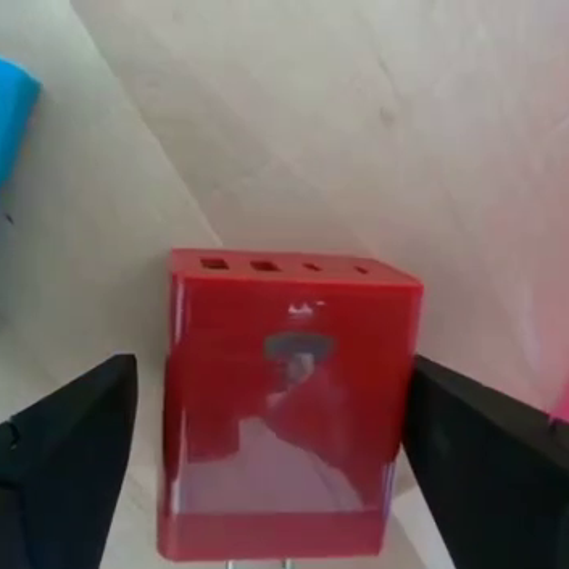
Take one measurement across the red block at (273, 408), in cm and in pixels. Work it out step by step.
Real size ≈ 4.4 cm
Endpoints: (164, 403), (404, 415)
Apparent size = sqrt((404 - 164)^2 + (415 - 403)^2) = 240 px
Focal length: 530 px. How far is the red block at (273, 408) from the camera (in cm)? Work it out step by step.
Distance from the camera = focal length * real size / apparent size = 530 * 4.4 / 240 = 9.7 cm
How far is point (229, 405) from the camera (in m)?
0.09
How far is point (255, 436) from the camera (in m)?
0.09
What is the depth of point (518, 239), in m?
0.12
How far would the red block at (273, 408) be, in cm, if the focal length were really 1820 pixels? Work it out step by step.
Distance from the camera = focal length * real size / apparent size = 1820 * 4.4 / 240 = 33.4 cm
